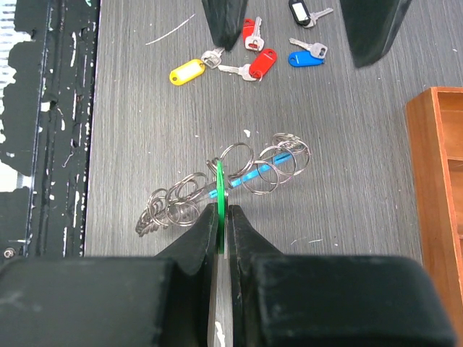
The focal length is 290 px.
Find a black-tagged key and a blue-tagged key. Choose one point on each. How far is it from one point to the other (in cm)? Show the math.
Black-tagged key: pixel (304, 18), depth ≈ 38.5 cm
Blue-tagged key: pixel (298, 59), depth ≈ 37.5 cm
Gap across the image ≈ 6.2 cm
Depth gap = 38.5 - 37.5 = 1.0 cm
Distance = sqrt(gap across the image^2 + depth gap^2) = sqrt(6.2^2 + 1.0^2) = 6.3 cm
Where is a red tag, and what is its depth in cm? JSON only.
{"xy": [265, 59], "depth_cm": 37.1}
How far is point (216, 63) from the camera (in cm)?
36.9
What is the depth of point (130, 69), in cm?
36.3
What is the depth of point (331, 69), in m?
0.379
